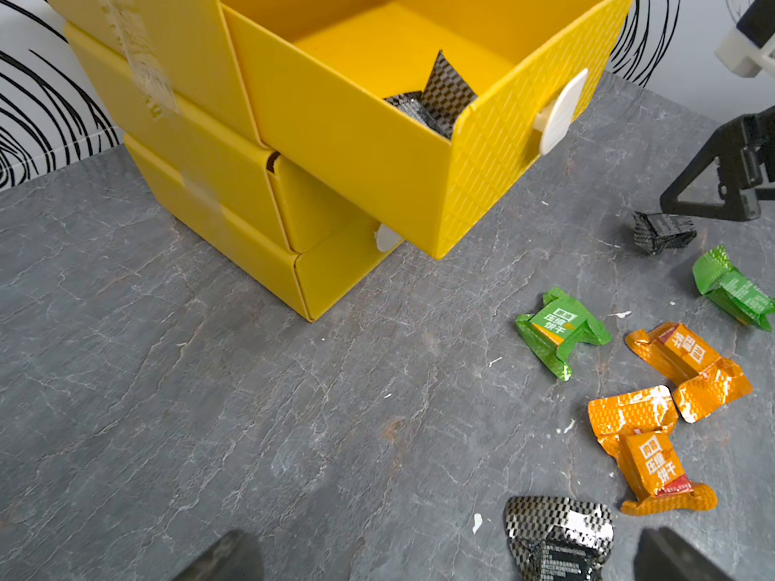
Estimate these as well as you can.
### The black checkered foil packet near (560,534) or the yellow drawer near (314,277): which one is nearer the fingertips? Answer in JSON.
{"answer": "black checkered foil packet"}

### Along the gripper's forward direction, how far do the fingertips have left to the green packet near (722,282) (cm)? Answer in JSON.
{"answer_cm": 29.6}

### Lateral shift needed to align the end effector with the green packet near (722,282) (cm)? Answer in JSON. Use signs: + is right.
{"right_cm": 26.5}

